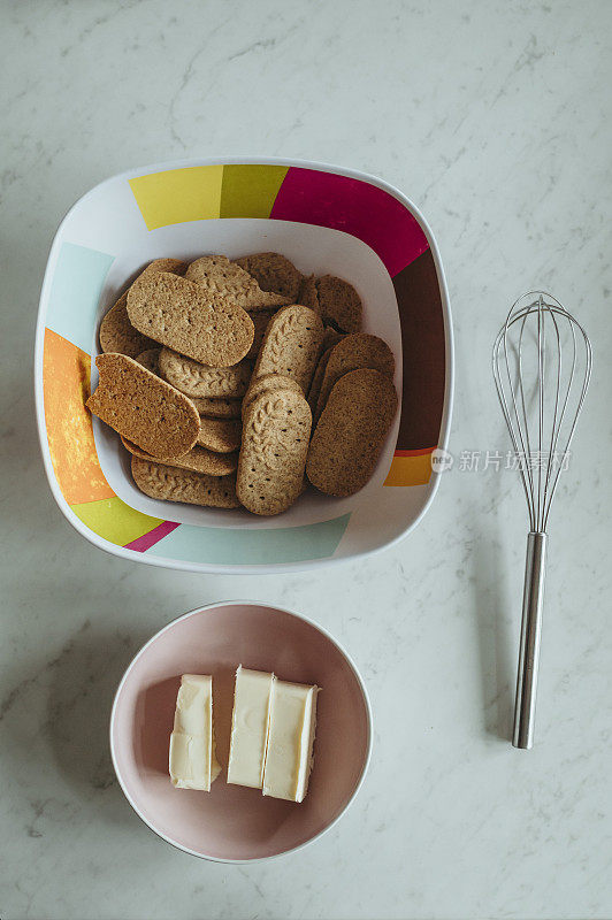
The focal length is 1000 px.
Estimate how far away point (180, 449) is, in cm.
50.9
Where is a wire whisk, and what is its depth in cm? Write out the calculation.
Position in the image: (537, 446)
Edges: (527, 746), (544, 294)
Span in the image = √((544 − 527)² + (746 − 294)²) = 452 px
Real span ≈ 26.4 cm
Distance from the camera = focal length × real span / span in the image = 1000 × 26.4 / 452 = 58.4 cm
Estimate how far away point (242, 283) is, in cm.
53.7
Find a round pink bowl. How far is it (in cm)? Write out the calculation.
Position in the image: (237, 804)
Edges: (189, 852), (288, 611)
Span in the image = √((288 − 189)² + (852 − 611)²) = 261 px
Real span ≈ 14.3 cm
Distance from the camera = focal length × real span / span in the image = 1000 × 14.3 / 261 = 54.8 cm
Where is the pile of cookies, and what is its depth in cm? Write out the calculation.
Position in the image: (244, 382)
Edges: (101, 347), (391, 416)
Span in the image = √((391 − 101)² + (416 − 347)²) = 298 px
Real span ≈ 15.7 cm
Distance from the camera = focal length × real span / span in the image = 1000 × 15.7 / 298 = 52.7 cm
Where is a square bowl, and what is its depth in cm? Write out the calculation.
Position in the image: (238, 228)
Edges: (117, 552), (356, 173)
Span in the image = √((356 − 117)² + (552 − 173)²) = 448 px
Real span ≈ 23.1 cm
Distance from the camera = focal length × real span / span in the image = 1000 × 23.1 / 448 = 51.6 cm
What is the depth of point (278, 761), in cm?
53.2
